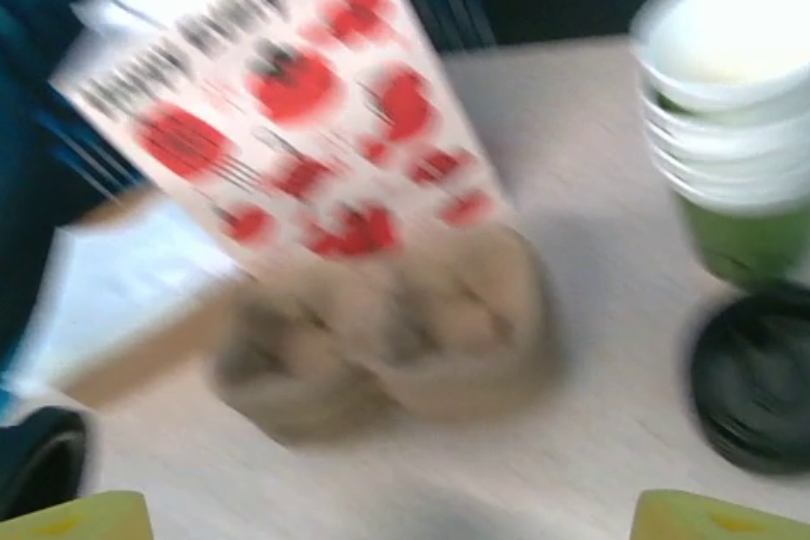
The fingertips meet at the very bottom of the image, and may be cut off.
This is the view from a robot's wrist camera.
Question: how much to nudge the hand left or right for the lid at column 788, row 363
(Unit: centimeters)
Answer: 20.5 cm to the right

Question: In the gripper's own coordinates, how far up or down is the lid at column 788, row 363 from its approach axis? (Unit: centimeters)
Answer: 11.6 cm down

